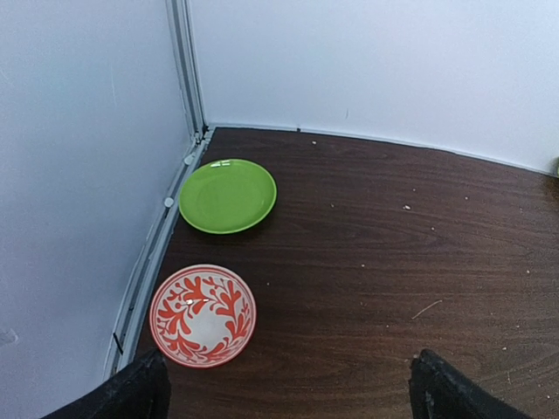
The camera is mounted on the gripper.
I'd like to know which is nearer the camera: the bowl near (203, 313) or the plate near (228, 195). -> the bowl
How much more remote from the camera is the spot at pixel (502, 92) than the spot at pixel (44, 230) in mm? A rough figure will do. -> around 232 mm
Determine whether the spot at pixel (56, 154) is positioned farther from the camera than the spot at pixel (284, 106). -> no
What distance separates the spot at pixel (229, 153) from the camera in mm? A rough figure will do. -> around 524 mm
the depth at the spot at pixel (157, 206) in mm? A rough figure will do. -> around 470 mm
The plate near (228, 195) to the bowl near (203, 313), how far in mm? A rough figure will do. -> around 195 mm
I'd like the distance from the camera to the spot at pixel (524, 91). In mm, please. A rough figure will do. -> around 435 mm
